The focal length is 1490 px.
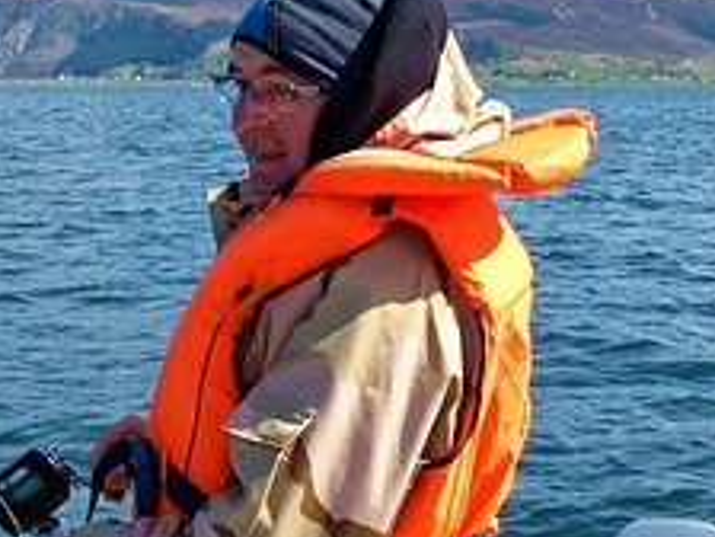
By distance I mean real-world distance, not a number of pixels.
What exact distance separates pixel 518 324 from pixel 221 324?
24.4 inches

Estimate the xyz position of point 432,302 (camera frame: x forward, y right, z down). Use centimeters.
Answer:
(288, 14, 6)

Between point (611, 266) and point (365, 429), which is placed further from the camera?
point (611, 266)

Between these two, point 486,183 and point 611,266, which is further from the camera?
point 611,266

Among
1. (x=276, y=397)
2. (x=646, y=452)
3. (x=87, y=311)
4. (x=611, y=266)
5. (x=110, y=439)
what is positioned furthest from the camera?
(x=611, y=266)

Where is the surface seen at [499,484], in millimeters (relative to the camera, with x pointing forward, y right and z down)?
(3256, 307, 467)

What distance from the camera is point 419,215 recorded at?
292 centimetres

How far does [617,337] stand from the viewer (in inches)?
722

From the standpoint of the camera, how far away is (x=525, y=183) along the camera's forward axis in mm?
3015

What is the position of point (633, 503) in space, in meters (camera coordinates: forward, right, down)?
(11.62, 2.12, 1.81)

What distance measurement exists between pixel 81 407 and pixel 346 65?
38.3 ft

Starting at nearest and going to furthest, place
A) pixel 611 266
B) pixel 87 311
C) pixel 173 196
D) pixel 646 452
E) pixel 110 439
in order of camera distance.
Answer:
pixel 110 439, pixel 646 452, pixel 87 311, pixel 611 266, pixel 173 196

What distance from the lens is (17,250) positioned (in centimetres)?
2617

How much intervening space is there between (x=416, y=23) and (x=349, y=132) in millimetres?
257

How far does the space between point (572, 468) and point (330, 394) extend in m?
10.0

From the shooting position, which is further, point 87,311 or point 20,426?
point 87,311

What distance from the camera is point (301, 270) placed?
114 inches

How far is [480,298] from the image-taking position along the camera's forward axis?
294 centimetres

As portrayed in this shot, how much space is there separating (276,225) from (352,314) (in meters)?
0.26

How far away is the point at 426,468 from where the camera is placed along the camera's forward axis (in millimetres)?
3017

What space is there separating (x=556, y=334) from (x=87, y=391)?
6.31 meters

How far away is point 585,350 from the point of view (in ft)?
57.6

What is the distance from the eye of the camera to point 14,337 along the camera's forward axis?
17794 millimetres
